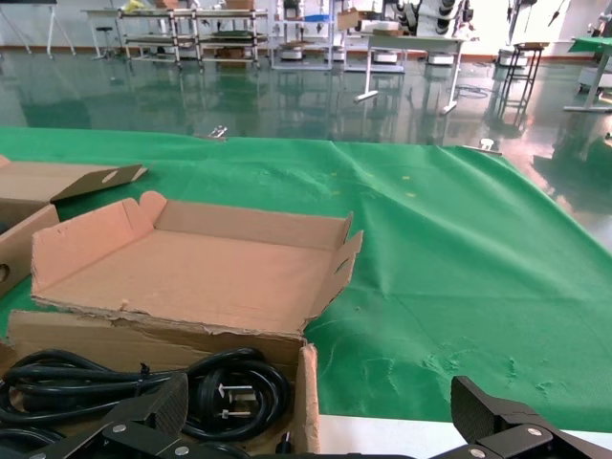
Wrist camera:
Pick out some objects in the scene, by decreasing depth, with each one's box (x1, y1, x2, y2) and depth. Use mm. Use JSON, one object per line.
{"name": "black stool", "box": [94, 26, 115, 60], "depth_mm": 5143}
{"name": "metal shelf rack", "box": [269, 0, 335, 71], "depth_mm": 4446}
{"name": "metal shelf rack", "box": [342, 33, 407, 74], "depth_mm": 4193}
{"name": "black stool", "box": [501, 42, 549, 107], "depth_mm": 3635}
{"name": "open cardboard box", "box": [337, 8, 365, 31], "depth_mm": 3015}
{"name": "white folding table", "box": [354, 34, 465, 115], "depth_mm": 2719}
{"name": "open cardboard box", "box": [0, 156, 146, 297], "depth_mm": 440}
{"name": "green cloth", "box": [0, 128, 612, 430], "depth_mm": 393}
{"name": "open cardboard box", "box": [0, 192, 362, 452], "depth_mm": 336}
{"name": "white folding table", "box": [319, 415, 612, 458], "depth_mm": 244}
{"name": "black power cable", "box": [0, 348, 291, 443], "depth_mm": 236}
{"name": "black power cable", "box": [0, 426, 65, 449], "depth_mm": 225}

